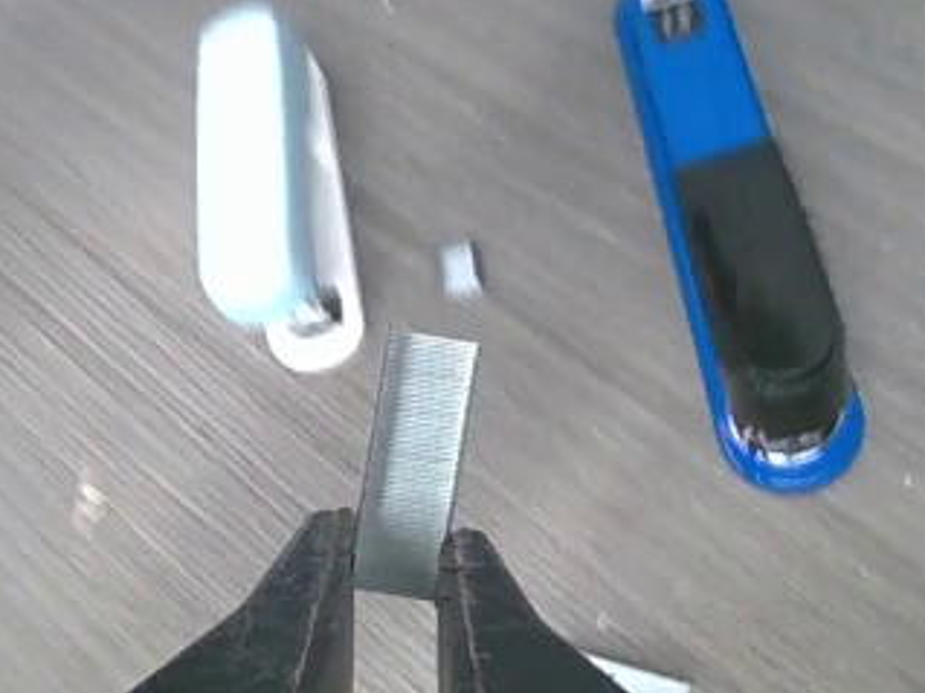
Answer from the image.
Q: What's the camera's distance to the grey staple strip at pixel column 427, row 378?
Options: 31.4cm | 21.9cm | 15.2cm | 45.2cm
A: 15.2cm
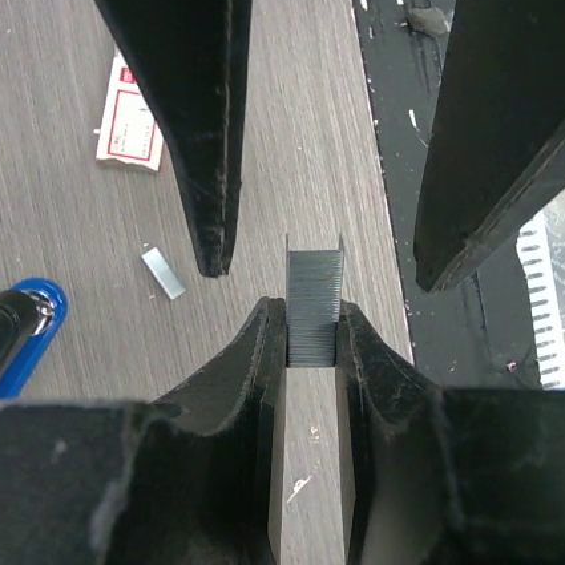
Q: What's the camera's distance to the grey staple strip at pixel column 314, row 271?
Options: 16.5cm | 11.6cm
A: 11.6cm
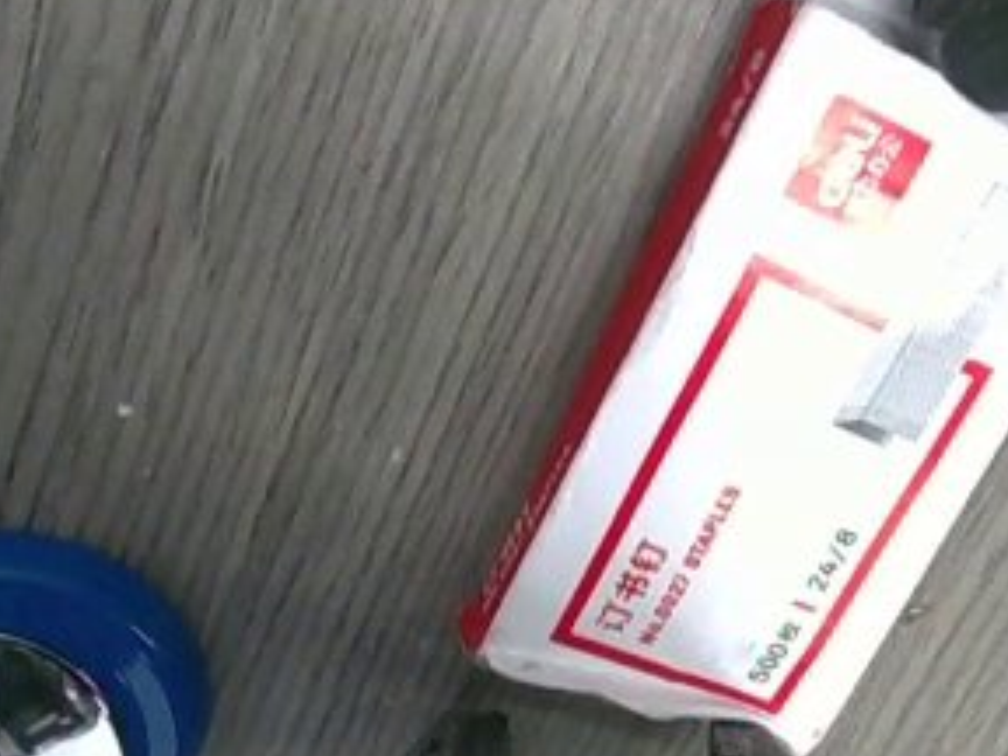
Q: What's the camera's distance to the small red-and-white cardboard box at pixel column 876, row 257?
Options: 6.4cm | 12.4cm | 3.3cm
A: 12.4cm
